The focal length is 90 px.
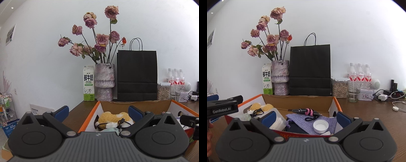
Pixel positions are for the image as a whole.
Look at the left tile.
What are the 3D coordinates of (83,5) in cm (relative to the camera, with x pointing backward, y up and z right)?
(-64.4, 74.0, -14.6)

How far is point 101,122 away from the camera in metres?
0.246

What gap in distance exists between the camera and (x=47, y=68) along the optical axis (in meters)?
0.780

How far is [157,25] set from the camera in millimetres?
541

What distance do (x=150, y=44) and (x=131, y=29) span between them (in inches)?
7.24

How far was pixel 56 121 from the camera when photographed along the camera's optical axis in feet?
0.243

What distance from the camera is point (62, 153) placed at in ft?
0.123

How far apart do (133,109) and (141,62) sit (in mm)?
479

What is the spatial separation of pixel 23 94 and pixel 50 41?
782mm

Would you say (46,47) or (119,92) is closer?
(119,92)

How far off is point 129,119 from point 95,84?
0.375m

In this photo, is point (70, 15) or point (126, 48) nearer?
point (126, 48)

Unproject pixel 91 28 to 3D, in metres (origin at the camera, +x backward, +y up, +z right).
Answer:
(-0.658, 0.442, -0.056)

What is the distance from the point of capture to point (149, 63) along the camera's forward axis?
0.501m

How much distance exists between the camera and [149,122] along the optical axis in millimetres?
75

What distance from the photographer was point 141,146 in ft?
0.139

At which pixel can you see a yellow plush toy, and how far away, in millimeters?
(112, 117), 253 millimeters

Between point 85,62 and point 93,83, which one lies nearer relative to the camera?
point 93,83
